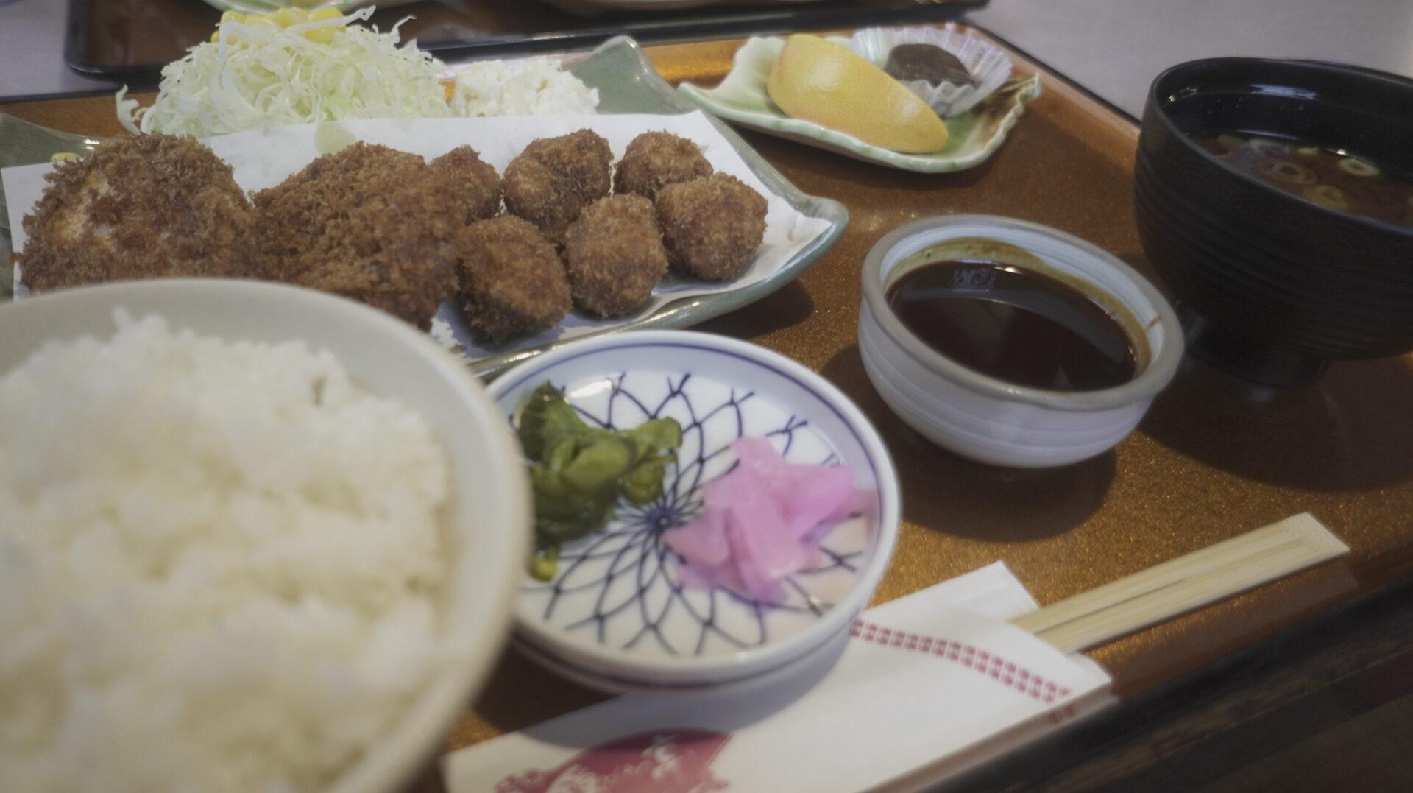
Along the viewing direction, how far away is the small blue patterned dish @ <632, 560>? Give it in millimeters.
It's about 212 mm away.
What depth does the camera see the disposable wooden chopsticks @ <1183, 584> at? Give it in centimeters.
Looks like 22.6 cm.
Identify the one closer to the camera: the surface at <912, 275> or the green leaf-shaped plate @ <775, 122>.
I'd say the surface at <912, 275>.
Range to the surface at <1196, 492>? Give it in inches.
10.1 in, roughly.
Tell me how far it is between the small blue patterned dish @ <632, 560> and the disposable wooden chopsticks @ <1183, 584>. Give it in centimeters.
roughly 12.9 cm
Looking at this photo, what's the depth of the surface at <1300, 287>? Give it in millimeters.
241 mm from the camera.
